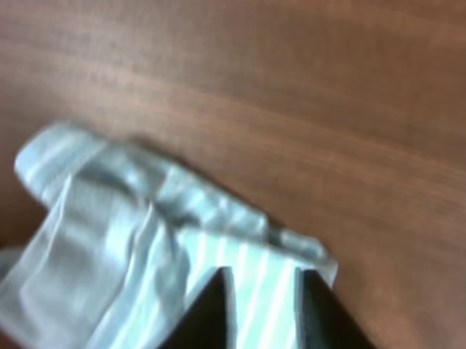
**Question:** What horizontal-and-vertical displacement aligns the gripper with the cloth near (x=89, y=293)?
**Answer:** Left: 7.2 cm, down: 4.5 cm

**Question:** Please tell me the depth of the cloth near (x=89, y=293) as seen from the camera.
**Answer:** 15.1 cm

